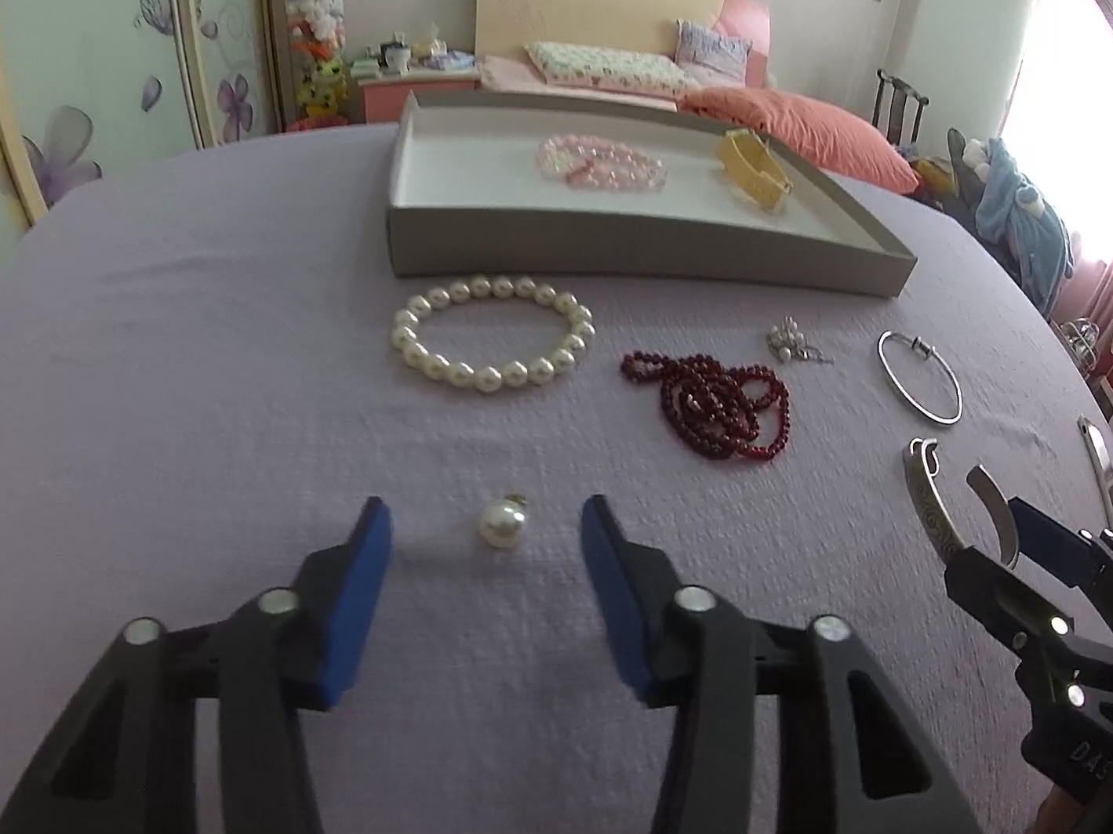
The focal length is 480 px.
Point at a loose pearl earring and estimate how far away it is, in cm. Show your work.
Position in the image: (502, 523)
Endpoints: (502, 498), (502, 549)
Apparent span = 549 − 498 = 51 px
Physical span ≈ 1.4 cm
Distance = focal length × physical span / apparent span = 480 × 1.4 / 51 = 13.2 cm
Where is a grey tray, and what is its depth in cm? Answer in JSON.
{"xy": [647, 248], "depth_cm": 20.3}
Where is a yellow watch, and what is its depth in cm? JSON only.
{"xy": [753, 173], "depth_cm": 27.9}
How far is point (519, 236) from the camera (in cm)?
19.5
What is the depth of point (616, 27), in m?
1.641
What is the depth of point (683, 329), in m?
0.196
